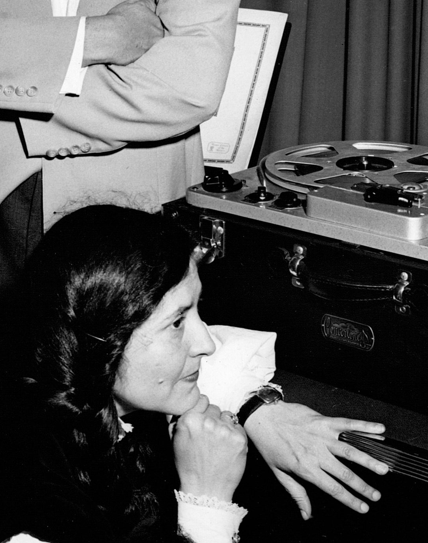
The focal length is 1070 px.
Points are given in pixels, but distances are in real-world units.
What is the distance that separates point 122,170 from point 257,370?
1.73 feet

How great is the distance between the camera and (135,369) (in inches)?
55.5

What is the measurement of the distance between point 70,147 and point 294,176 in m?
0.43

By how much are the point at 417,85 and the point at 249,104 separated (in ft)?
1.38

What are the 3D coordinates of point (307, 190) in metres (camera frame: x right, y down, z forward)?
(0.15, -0.13, 1.74)

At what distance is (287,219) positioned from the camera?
1709 millimetres

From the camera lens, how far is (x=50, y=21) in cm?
191

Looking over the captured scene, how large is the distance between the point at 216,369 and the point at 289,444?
0.17m

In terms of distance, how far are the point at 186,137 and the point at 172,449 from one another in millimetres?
700

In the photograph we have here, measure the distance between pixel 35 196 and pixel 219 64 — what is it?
0.43 meters

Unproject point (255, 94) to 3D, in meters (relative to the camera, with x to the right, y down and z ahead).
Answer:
(0.10, -0.40, 2.40)

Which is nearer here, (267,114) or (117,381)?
(117,381)

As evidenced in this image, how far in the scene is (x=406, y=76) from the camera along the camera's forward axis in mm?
2521

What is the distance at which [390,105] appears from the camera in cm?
256

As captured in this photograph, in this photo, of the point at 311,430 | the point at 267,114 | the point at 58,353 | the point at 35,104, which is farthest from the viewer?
the point at 267,114

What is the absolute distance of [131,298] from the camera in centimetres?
137

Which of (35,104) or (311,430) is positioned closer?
(311,430)

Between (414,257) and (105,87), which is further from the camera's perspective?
(105,87)

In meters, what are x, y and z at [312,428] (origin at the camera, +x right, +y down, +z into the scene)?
(0.14, 0.23, 1.60)

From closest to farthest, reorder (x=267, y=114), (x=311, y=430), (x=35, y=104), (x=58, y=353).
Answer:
(x=58, y=353) → (x=311, y=430) → (x=35, y=104) → (x=267, y=114)

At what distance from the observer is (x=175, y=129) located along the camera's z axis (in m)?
1.97

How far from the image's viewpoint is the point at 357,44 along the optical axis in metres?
2.54

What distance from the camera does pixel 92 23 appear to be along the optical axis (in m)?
1.92
